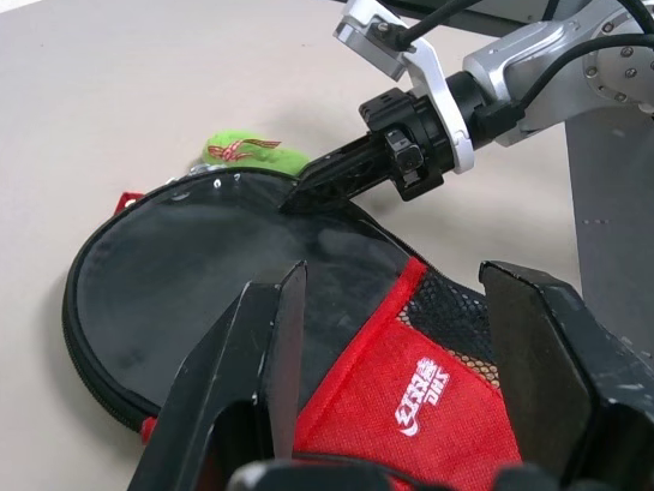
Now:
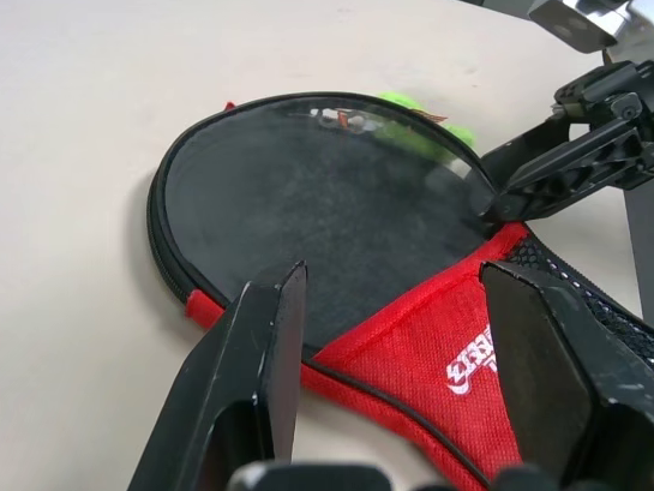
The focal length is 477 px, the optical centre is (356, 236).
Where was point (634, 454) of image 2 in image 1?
on the gripper
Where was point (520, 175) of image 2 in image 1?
moved
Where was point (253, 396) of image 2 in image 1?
on the gripper
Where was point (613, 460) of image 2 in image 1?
on the gripper
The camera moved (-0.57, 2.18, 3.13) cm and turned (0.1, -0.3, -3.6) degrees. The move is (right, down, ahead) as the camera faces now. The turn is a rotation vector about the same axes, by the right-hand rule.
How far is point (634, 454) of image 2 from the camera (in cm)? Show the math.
Match in image 1: it moves with the camera, so can't triangulate
Depth by eye ≈ 6.4 cm
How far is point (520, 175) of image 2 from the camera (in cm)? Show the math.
Match in image 1: it moved, so can't triangulate
Depth by eye ≈ 21.9 cm
